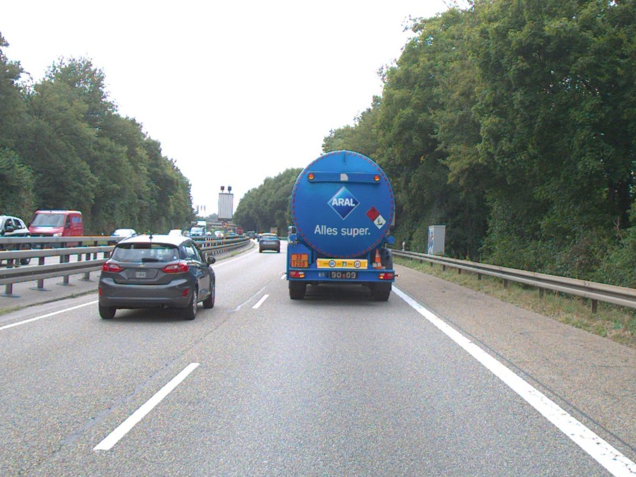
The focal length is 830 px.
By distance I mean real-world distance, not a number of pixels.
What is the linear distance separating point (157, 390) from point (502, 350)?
207 inches

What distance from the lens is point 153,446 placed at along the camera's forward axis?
6.06 meters

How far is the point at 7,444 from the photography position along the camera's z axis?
19.7 ft

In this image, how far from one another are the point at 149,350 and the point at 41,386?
2.67 m

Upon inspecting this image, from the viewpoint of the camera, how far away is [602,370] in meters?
9.62

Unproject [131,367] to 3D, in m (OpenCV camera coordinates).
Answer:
(-2.14, 1.41, 9.67)

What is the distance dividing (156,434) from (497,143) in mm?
21592

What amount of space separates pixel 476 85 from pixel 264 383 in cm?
2721

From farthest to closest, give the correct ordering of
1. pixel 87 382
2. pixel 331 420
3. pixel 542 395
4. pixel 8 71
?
1. pixel 8 71
2. pixel 87 382
3. pixel 542 395
4. pixel 331 420

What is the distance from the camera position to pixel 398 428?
21.7 feet

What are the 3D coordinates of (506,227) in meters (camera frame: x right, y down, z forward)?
(8.53, -0.50, 37.18)

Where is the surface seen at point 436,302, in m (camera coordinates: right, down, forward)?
(2.86, 1.48, 20.00)

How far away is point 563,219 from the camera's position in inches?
1127

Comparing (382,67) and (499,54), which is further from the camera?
(382,67)

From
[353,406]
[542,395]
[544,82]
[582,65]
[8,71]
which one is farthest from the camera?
[8,71]

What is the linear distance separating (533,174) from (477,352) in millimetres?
21003

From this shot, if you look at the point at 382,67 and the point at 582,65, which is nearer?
the point at 582,65

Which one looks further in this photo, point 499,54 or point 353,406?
point 499,54

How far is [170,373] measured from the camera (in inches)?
364

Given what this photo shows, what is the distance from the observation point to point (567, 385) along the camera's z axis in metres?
8.60

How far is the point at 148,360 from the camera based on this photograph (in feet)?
33.1

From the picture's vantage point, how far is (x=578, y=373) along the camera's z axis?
9.45 metres

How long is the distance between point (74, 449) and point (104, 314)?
826 cm
